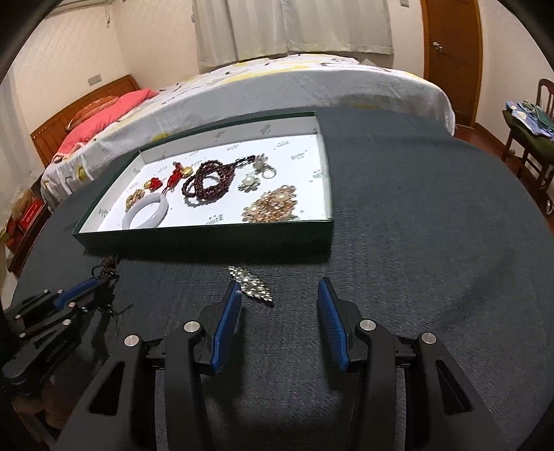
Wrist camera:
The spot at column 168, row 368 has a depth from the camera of 0.052m.
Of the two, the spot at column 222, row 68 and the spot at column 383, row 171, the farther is the spot at column 222, row 68.
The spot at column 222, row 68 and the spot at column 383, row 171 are 1.751m apart.
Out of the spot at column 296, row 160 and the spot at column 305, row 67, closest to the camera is the spot at column 296, row 160.
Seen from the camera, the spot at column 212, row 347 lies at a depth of 0.068m.
